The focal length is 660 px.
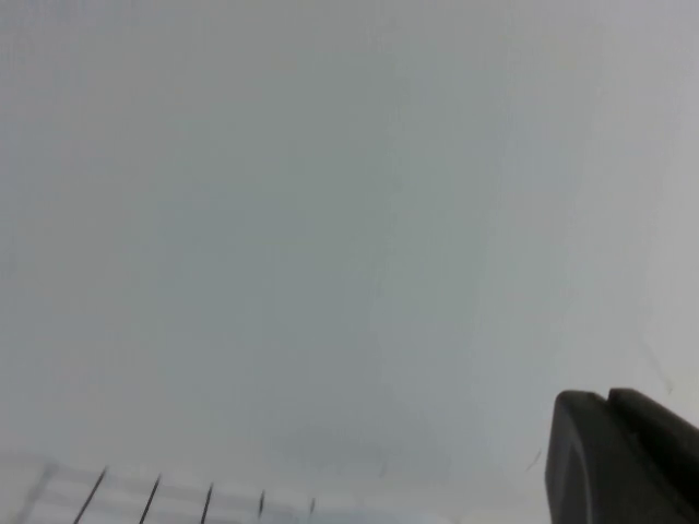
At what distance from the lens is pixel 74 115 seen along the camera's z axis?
504 millimetres

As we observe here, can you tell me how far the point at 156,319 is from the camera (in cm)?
56.8

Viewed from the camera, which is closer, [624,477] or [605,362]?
[624,477]

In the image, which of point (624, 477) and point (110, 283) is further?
point (110, 283)

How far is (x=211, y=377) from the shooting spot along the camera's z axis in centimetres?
59.7

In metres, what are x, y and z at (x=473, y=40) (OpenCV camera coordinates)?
(0.097, -0.174, 0.502)

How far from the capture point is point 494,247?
22.33 inches

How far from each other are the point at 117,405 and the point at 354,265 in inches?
9.82

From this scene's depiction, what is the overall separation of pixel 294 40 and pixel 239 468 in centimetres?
39.6

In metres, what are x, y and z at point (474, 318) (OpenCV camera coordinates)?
(0.116, 0.043, 0.589)

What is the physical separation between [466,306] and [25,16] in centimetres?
41.3

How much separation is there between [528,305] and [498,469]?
0.18 meters

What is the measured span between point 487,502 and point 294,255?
331mm

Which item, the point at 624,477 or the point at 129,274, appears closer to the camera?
the point at 624,477

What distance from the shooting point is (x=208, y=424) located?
617 millimetres

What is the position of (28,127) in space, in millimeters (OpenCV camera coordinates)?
(-239, -109, 503)

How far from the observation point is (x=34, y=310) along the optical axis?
0.56 m

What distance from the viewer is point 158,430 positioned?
614 millimetres

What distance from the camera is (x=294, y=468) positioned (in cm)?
64.6

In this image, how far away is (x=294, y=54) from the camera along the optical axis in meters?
0.50

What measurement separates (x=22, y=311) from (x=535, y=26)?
1.546 ft
